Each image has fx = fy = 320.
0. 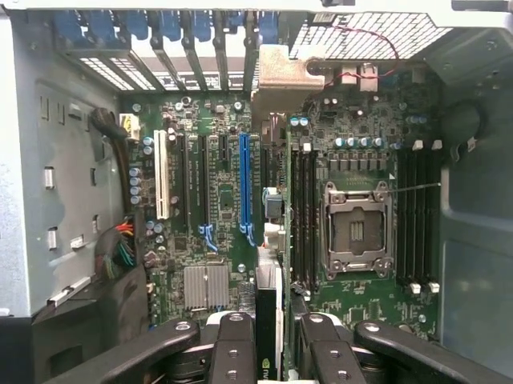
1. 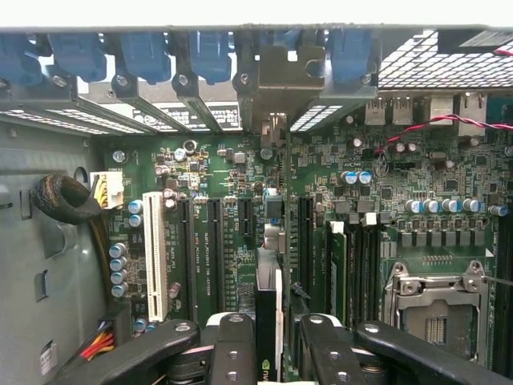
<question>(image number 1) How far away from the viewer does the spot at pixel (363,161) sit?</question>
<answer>216 mm</answer>
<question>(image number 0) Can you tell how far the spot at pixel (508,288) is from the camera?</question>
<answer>252 mm</answer>
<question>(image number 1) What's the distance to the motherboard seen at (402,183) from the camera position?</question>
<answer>218 mm</answer>
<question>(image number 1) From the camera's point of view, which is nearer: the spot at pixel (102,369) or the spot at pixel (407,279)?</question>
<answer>the spot at pixel (102,369)</answer>
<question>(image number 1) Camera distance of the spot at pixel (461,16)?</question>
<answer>65 mm</answer>
